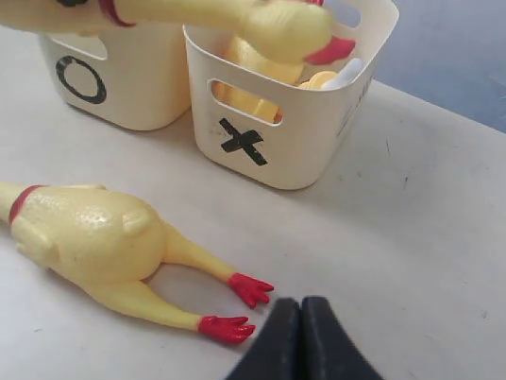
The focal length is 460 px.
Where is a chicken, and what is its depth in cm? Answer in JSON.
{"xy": [99, 236], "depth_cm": 36.6}
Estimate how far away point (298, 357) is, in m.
0.093
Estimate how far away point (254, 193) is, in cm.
51.3
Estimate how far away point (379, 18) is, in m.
0.568
